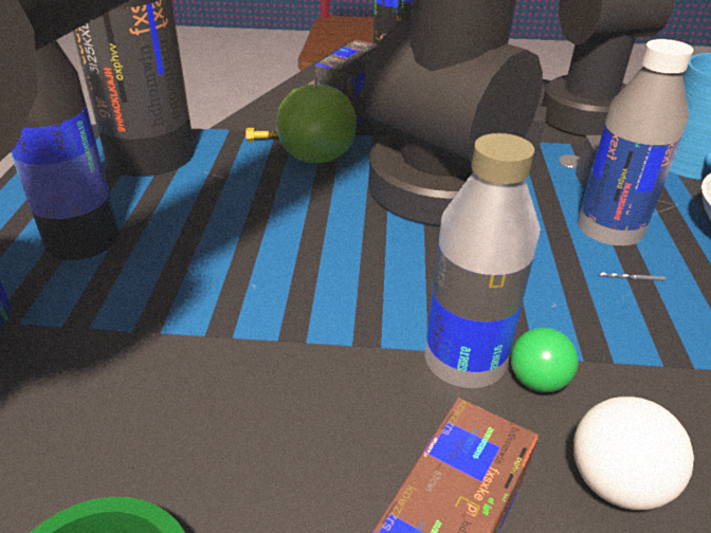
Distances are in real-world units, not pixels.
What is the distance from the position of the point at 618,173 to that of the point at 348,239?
215mm

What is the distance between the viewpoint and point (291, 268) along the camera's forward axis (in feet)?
1.636

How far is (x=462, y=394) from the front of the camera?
40.3 centimetres

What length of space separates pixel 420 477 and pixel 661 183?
1.067ft

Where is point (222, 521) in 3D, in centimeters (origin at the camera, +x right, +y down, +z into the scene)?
(-7.0, 13.4, 33.2)

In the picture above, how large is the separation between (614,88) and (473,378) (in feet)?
1.364

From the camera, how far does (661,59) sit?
449 millimetres

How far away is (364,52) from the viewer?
25.86 inches

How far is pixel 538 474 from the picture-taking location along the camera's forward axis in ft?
1.182

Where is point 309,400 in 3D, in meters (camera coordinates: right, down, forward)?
(-0.029, 0.084, 0.397)

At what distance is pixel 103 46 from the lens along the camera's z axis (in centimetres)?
52.5

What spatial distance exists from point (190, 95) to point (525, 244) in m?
2.538

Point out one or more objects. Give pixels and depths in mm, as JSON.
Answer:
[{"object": "bottle", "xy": [482, 265], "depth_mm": 347}, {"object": "bolt", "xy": [259, 134], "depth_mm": 657}]

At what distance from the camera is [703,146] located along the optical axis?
597 mm

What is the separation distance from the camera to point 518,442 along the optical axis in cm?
33.0
